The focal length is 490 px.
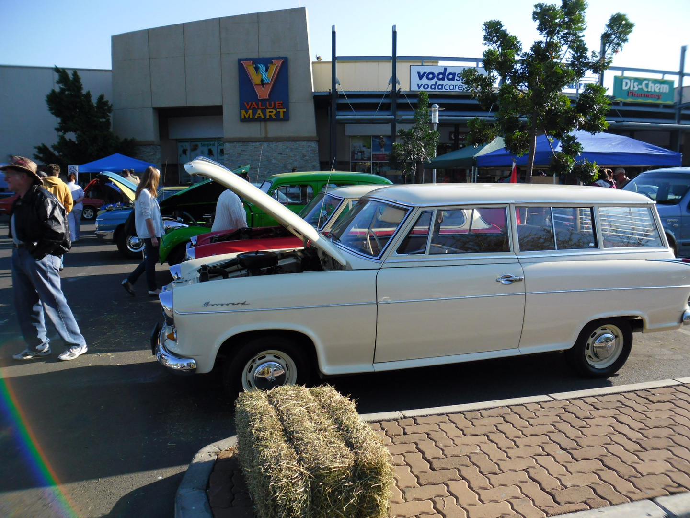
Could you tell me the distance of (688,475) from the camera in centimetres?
289

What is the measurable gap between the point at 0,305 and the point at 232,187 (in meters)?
5.53

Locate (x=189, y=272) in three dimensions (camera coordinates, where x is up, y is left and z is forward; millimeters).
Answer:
(-124, 1453, 4637)

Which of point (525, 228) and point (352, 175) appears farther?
point (352, 175)

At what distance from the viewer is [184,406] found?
13.3 ft

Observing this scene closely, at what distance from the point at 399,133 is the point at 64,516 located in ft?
63.6

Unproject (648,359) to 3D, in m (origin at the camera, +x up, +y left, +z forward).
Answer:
(-1.06, -3.18, 5.19)

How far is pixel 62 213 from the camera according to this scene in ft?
16.5

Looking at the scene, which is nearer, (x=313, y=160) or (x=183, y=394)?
(x=183, y=394)

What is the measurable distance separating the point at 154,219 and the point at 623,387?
5931 mm

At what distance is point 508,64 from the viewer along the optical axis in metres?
9.82

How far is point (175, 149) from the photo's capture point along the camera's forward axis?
27.7 m

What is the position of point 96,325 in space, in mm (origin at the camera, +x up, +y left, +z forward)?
(-834, 3121, 6215)

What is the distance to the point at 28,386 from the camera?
4.45 meters

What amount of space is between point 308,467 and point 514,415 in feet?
6.13

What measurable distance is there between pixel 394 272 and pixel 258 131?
22.4 m

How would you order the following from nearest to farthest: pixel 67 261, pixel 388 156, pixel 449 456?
pixel 449 456 → pixel 67 261 → pixel 388 156

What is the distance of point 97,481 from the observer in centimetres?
307

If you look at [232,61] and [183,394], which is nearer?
[183,394]

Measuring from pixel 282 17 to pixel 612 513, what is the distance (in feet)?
83.8

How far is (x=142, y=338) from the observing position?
18.8ft

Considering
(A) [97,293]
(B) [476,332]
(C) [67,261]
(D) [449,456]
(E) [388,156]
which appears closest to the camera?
(D) [449,456]

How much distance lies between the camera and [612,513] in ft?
8.37
